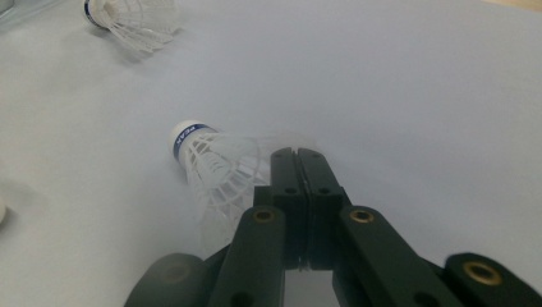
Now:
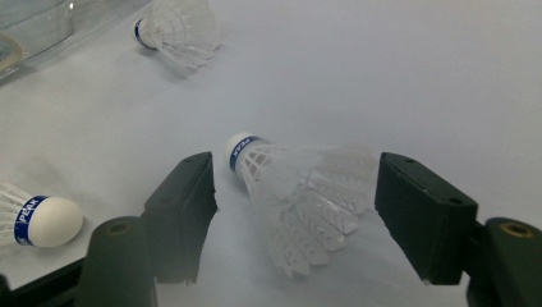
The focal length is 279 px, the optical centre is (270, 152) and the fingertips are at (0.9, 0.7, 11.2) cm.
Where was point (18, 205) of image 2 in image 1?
out of view
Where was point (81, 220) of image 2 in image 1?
[4, 211]
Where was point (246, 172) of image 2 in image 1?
[187, 160]
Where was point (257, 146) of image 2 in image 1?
[203, 134]
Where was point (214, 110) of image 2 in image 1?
[166, 97]
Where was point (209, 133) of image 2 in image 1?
[159, 121]
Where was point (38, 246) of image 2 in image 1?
out of view
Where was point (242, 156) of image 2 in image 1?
[186, 145]
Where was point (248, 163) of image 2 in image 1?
[190, 151]
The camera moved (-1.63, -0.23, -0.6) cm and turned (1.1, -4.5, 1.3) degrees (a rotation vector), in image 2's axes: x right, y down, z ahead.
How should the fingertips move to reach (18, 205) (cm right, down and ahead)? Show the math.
In image 1: out of view, so can't triangulate
Depth ≈ 14.0 cm
Right of the camera ≈ -12.8 cm
Down from the camera ≈ 2.7 cm
Offset = (right, down, depth) - fingertips = (-12.8, 2.7, 14.0) - (0.9, 0.7, 11.2) = (-13.7, 2.0, 2.8) cm
Between the fingers? no
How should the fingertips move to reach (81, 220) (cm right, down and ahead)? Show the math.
In image 1: (4, 211)
Lens distortion: small
Without the rotation = (4, 211) rotated by (-1.1, 4.5, -1.3) degrees = (43, 218)
Disparity in x = 43 - 81 = -38 px
Pixels from centre = 43 - 270 = -227 px
Depth = (focal length * move right - pixels from centre * move ahead) / disparity = (279 * (-1.63) - (-227) * (-0.6)) / (-38) = (-454.77 - 136.2) / (-38) = -590.97 / (-38) = 15.6 cm
Right of the camera = (x - centre x) * depth / focal length = (81 - 270) * 15.6 / 279 = -10.6 cm
Down from the camera = (y - centre y) * depth / focal length = (220 - 152) * 15.6 / 279 = 3.8 cm
Offset = (right, down, depth) - fingertips = (-10.6, 3.8, 15.6) - (0.9, 0.7, 11.2) = (-11.5, 3.1, 4.4) cm
Between the fingers? no
